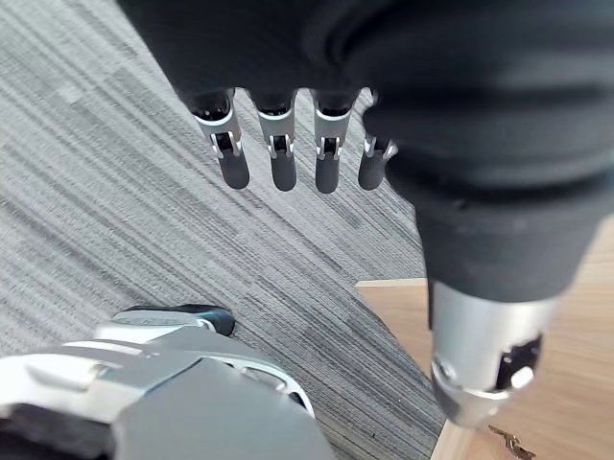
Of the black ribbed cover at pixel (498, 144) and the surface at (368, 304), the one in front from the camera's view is the black ribbed cover at pixel (498, 144).
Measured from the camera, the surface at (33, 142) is 19.4 inches away.
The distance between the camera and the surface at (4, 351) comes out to 17.1 inches.
